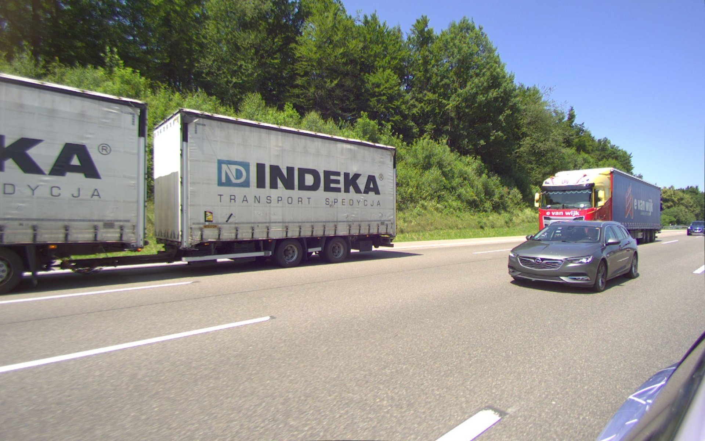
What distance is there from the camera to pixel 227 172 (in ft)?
31.4

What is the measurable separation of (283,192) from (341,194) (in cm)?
218

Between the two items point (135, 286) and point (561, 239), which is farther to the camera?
point (561, 239)

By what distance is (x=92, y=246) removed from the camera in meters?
8.31

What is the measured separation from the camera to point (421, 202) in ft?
110

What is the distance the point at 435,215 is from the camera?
31895 mm

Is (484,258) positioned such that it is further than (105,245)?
Yes

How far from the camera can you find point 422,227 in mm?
29930

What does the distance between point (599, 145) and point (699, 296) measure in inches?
3430

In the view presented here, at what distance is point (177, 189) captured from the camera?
10.4 m

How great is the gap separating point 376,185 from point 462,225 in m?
22.8

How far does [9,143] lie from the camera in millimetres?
6815

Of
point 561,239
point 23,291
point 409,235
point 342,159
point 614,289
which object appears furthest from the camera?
point 409,235

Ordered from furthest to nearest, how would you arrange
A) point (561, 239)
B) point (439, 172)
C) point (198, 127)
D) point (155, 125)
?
point (439, 172)
point (561, 239)
point (198, 127)
point (155, 125)

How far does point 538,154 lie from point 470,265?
5311 centimetres

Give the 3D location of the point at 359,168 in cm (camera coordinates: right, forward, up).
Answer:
(40, 1253, 158)

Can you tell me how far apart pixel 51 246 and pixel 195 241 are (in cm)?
289

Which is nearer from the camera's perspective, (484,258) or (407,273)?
(407,273)

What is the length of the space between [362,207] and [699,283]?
8.96 metres

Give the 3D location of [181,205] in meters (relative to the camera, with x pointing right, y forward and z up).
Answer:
(-4.58, 10.07, 0.27)

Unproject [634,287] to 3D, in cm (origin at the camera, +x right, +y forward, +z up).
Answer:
(623, 791, -149)

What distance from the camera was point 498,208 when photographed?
42.1 m

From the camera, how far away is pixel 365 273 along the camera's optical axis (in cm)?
962
